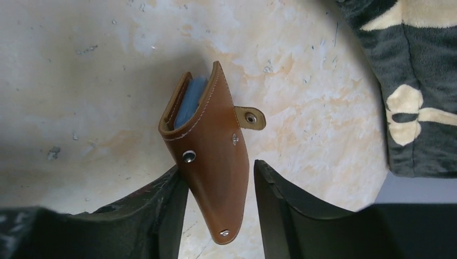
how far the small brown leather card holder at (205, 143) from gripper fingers 29 mm
